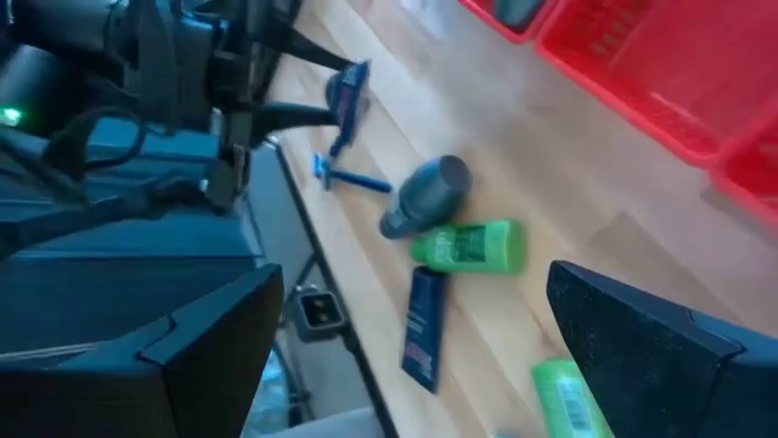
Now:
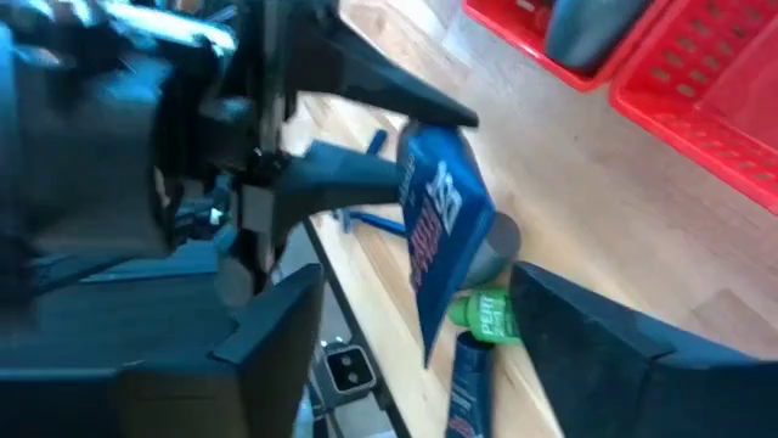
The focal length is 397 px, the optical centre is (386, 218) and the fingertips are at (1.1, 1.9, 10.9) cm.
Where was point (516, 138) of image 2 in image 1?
[469, 92]
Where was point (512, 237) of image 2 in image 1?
[464, 178]
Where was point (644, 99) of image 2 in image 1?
[564, 51]
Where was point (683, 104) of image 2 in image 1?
[596, 59]
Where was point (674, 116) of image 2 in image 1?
[585, 65]
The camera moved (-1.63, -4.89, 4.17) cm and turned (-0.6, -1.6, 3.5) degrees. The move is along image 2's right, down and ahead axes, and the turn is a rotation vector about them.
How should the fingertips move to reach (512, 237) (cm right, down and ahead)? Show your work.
Same point in image 1: (464, 178)
Lens distortion: small
Without the rotation = (464, 178) rotated by (0.6, 1.6, -3.5) degrees = (473, 168)
Shift in y = 168 - 237 = -69 px
Pixels from centre = 168 - 218 = -50 px
Depth = (focal length · move down - pixels from centre · move ahead) / shift = (397 · (-4.89) - (-50) · 4.17) / (-69) = (-1941.33 - (-208.5)) / (-69) = -1732.83 / (-69) = 25.1 cm
Right of the camera = (x - centre x) · depth / focal length = (512 - 386) · 25.1 / 397 = 8.0 cm
Down from the camera = (y - centre y) · depth / focal length = (237 - 218) · 25.1 / 397 = 1.2 cm
Offset = (right, down, depth) - fingertips = (8.0, 1.2, 25.1) - (1.1, 1.9, 10.9) = (6.9, -0.7, 14.2) cm
If I closed now, would that point be between the fingertips? no
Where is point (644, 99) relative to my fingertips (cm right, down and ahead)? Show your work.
Same point in image 1: (564, 51)
Lens distortion: small
Without the rotation = (564, 51) rotated by (0.6, 1.6, -3.5) degrees = (567, 33)
Shift in x = 567 - 644 = -77 px
Pixels from centre = 567 - 386 = 181 px
Depth = (focal length · move right - pixels from centre · move ahead) / shift = (397 · (-1.63) - 181 · 4.17) / (-77) = (-647.11 - 754.77) / (-77) = -1401.88 / (-77) = 18.2 cm
Right of the camera ≈ 12.0 cm
Down from the camera ≈ -5.5 cm
Offset = (right, down, depth) - fingertips = (12.0, -5.5, 18.2) - (1.1, 1.9, 10.9) = (10.9, -7.4, 7.3) cm
If I closed now, would that point be between the fingertips? no
